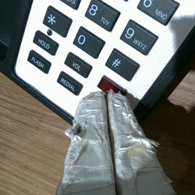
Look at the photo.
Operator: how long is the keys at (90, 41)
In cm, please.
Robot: 1.4
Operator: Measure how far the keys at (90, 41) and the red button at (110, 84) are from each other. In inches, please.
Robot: 0.9
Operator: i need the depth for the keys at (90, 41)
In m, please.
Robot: 0.114
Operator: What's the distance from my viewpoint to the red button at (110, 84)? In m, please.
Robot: 0.117
